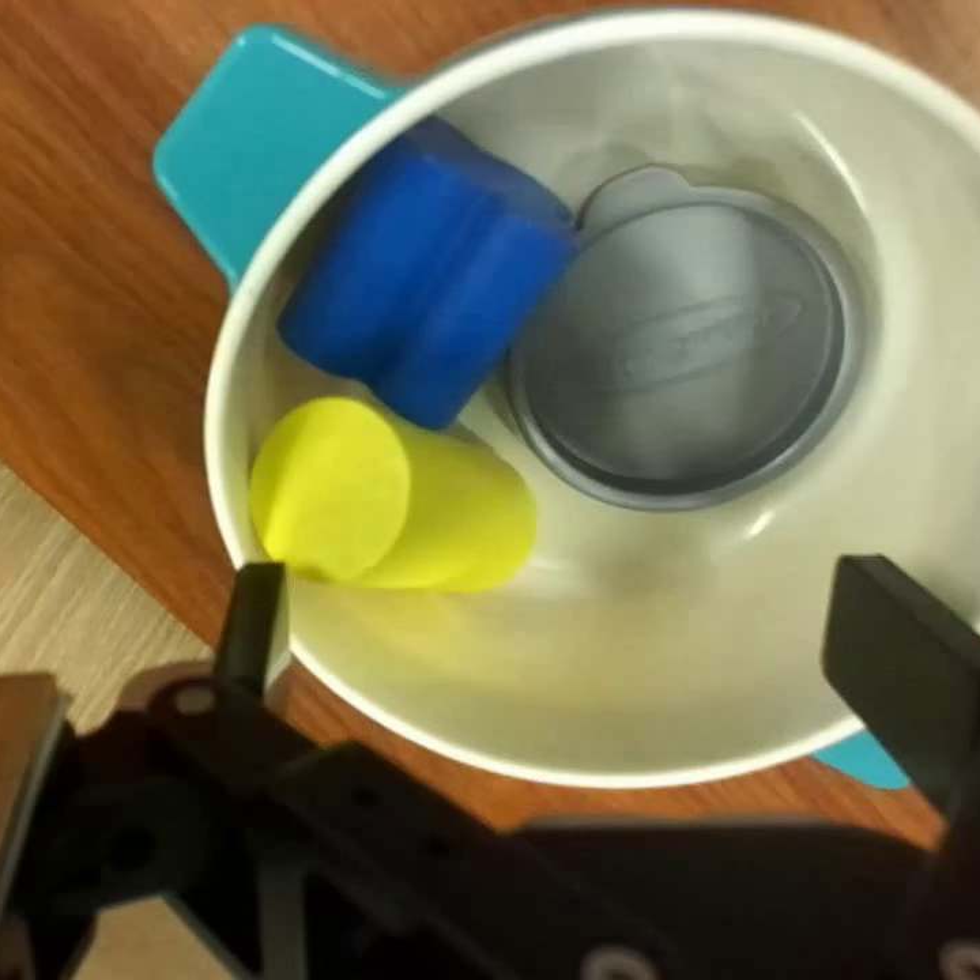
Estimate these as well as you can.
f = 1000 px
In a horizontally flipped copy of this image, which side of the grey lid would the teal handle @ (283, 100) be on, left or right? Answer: right
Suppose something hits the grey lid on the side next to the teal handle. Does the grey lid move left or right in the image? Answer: right
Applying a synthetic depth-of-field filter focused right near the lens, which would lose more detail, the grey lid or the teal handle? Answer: the grey lid
